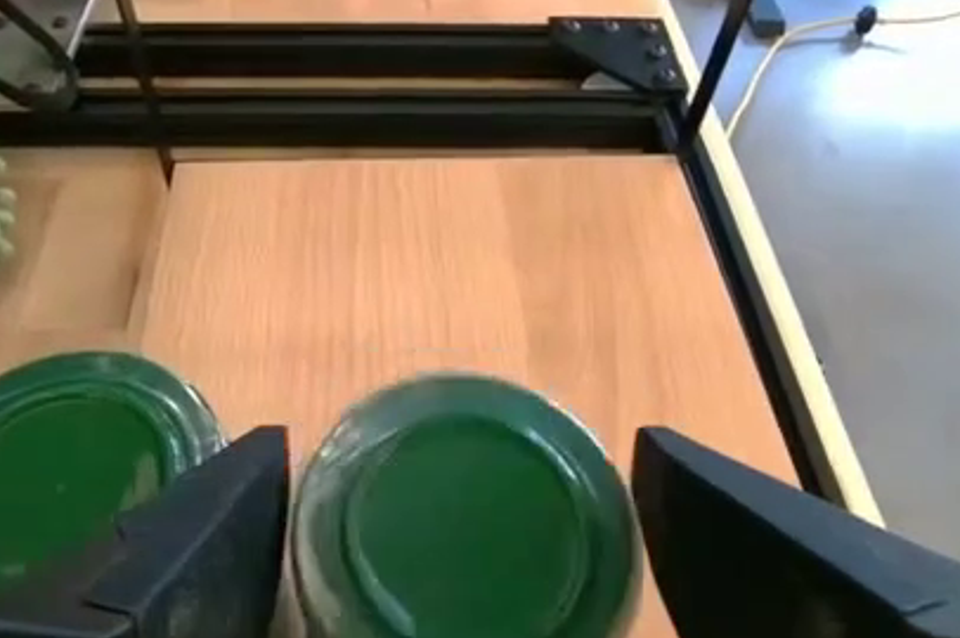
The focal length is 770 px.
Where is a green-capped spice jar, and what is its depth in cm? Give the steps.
Pixel: (464, 521)
Endpoints: (294, 556), (639, 556)
Apparent span = 639 - 294 = 345 px
Real span ≈ 4.4 cm
Depth = focal length · real span / apparent span = 770 · 4.4 / 345 = 9.8 cm
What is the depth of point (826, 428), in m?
0.26
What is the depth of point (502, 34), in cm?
38.9
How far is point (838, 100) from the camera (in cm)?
165.0
